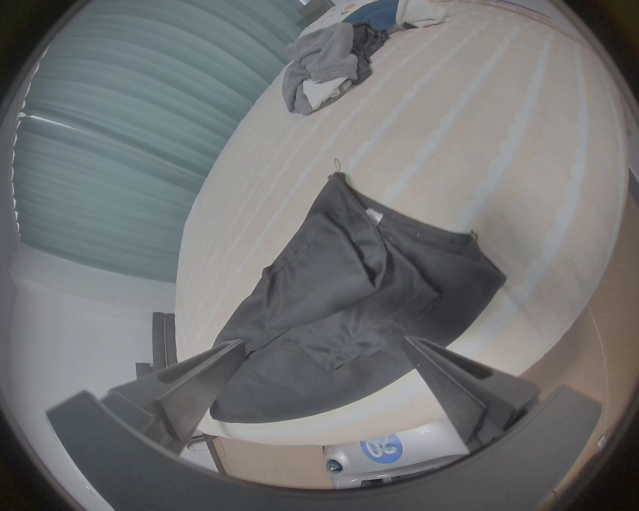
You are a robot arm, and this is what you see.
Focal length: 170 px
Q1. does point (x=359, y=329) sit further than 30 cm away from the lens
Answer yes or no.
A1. No

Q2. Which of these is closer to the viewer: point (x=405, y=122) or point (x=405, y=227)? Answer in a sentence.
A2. Of point (x=405, y=122) and point (x=405, y=227), the one in front from the camera's view is point (x=405, y=227).

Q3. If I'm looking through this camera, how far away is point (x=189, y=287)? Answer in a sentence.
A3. Looking through the camera, point (x=189, y=287) is about 63.9 cm away.

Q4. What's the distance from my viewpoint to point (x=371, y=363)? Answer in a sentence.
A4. The scene depth at point (x=371, y=363) is 13.2 cm.

